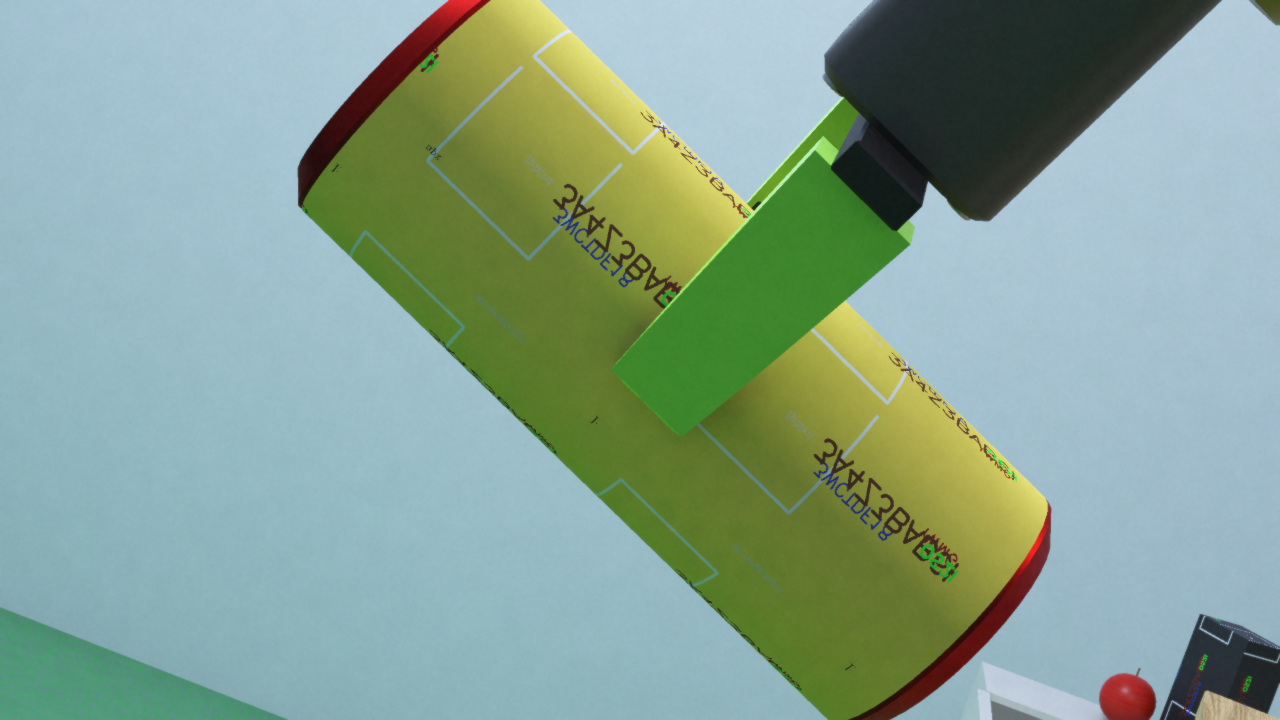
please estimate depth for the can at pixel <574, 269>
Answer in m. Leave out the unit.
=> 0.32
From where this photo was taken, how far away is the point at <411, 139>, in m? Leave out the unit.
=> 0.32
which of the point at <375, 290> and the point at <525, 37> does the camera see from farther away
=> point at <375, 290>
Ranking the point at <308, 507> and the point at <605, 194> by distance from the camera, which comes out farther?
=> point at <308, 507>
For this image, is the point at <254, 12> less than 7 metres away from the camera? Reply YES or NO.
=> YES
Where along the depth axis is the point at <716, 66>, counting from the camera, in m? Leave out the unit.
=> 3.42
